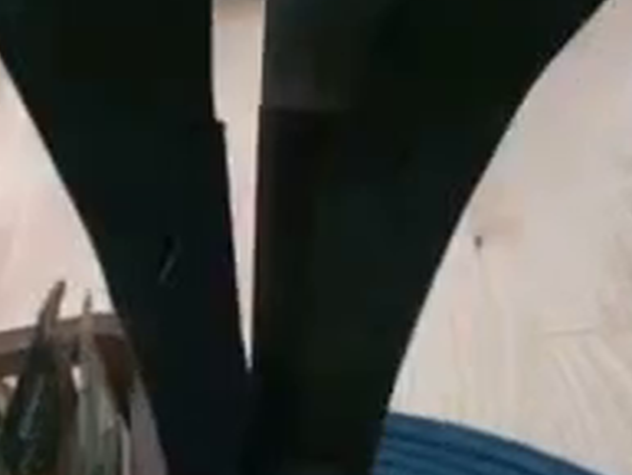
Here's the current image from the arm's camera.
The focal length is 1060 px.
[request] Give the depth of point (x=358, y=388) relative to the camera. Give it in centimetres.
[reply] 10.3 cm
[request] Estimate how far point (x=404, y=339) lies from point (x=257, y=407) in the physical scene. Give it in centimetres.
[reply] 1.7 cm
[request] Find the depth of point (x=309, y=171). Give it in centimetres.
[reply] 10.0 cm
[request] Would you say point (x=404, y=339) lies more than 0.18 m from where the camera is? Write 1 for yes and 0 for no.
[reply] 0
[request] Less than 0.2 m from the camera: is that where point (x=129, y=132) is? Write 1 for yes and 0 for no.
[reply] 1
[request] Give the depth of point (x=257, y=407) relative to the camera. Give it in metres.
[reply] 0.109 m
